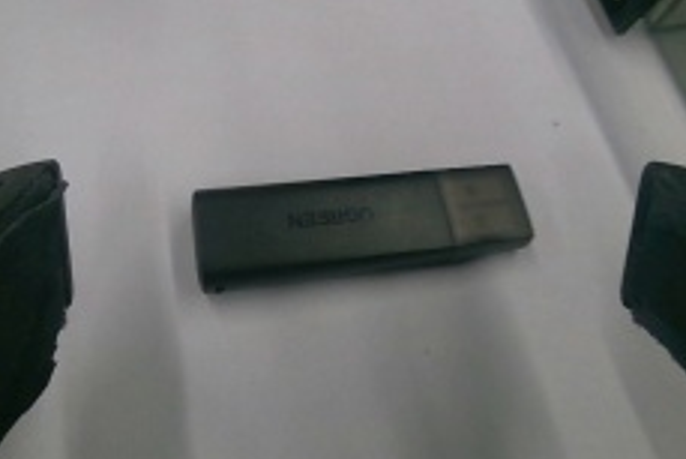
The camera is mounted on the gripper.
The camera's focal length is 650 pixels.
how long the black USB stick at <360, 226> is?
0.060 m
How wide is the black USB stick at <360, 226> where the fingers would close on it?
0.016 m
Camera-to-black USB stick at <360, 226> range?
0.116 m
